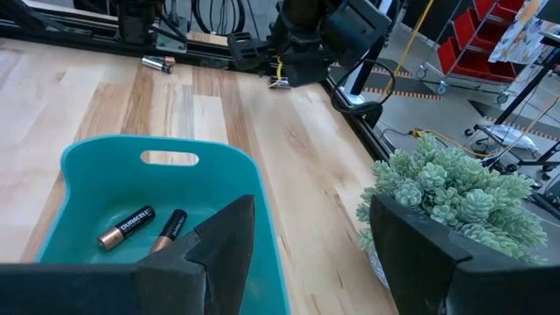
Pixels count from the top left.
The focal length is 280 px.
Which side of the copper-topped Duracell battery at (129,226) do I nudge, right or left, so it ends up farther from the middle of the image?
right

Is the copper-topped Duracell battery at (129,226) farther from the right or left edge of the photo?
right

